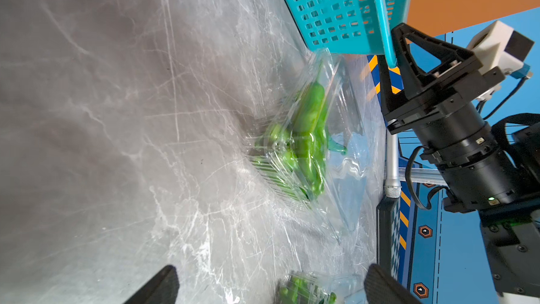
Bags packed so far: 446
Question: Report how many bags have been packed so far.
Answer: 446 bags

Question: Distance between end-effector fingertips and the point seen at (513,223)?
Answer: 10.5 inches

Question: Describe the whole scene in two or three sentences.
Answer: A scuffed grey metal surface holds clear plastic bags with green items inside. A black robotic arm with a gripper reaches in from the right, next to a turquoise plastic basket with holes. Blue panels and black-and-yellow striped edging are visible behind it.

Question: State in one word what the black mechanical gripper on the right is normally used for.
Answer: Grasping

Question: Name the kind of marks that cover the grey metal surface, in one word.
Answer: Scratches

